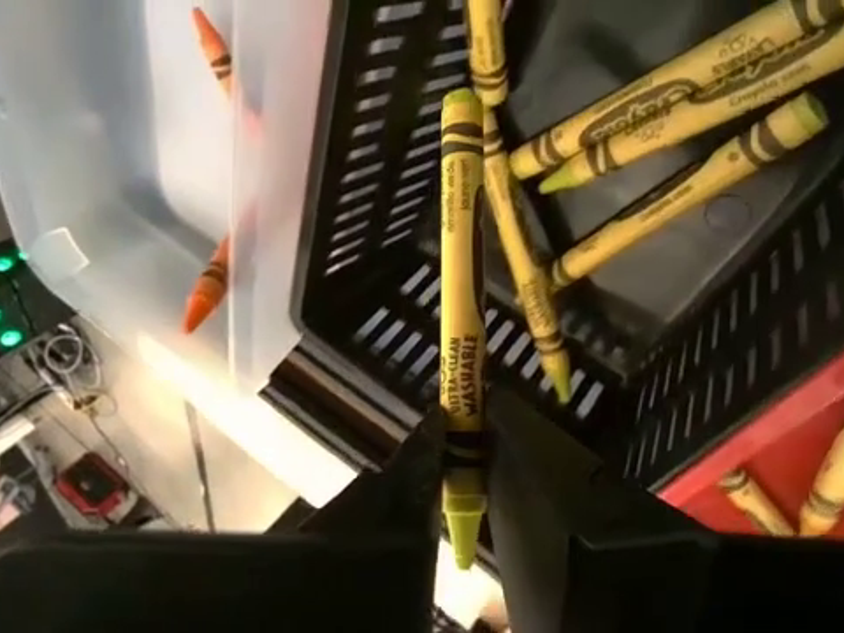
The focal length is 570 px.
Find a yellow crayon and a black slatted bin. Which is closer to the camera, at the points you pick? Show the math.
Yellow crayon: pixel (793, 123), depth ≈ 11.4 cm
Black slatted bin: pixel (720, 310), depth ≈ 14.3 cm
Comparison: 11.4 < 14.3
Closer to the camera: yellow crayon
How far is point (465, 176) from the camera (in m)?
0.102
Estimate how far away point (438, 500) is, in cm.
6.5
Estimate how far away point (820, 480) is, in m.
0.151
